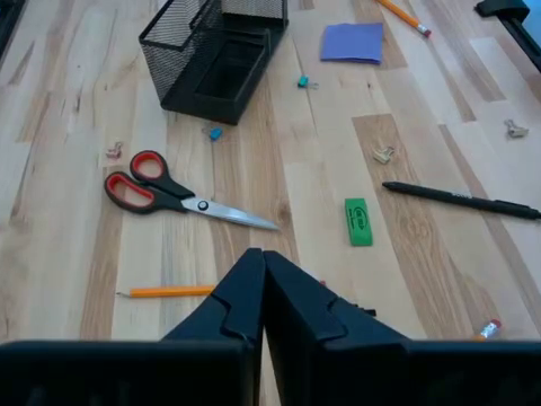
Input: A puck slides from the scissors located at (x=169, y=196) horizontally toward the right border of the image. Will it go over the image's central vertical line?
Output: yes
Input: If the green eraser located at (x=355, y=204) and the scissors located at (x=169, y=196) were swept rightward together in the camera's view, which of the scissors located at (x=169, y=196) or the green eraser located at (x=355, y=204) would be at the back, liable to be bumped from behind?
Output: the scissors
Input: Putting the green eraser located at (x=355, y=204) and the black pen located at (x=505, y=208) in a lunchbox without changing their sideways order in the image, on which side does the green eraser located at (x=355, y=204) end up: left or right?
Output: left
